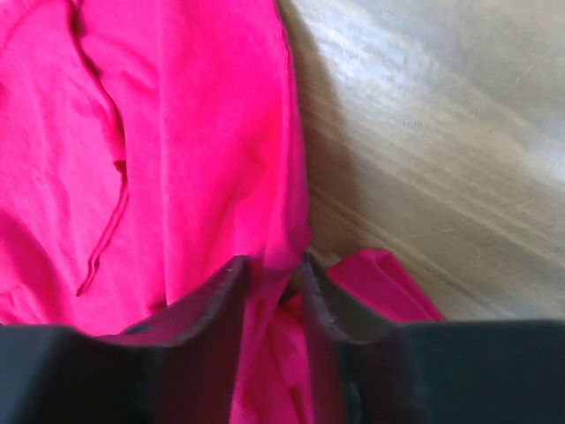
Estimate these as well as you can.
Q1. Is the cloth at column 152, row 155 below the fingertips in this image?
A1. no

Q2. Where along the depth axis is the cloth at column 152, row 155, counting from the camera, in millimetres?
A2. roughly 196 millimetres

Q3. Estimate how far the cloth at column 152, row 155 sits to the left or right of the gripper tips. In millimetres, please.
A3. left: 69 millimetres

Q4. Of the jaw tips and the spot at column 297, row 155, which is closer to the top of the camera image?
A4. the spot at column 297, row 155

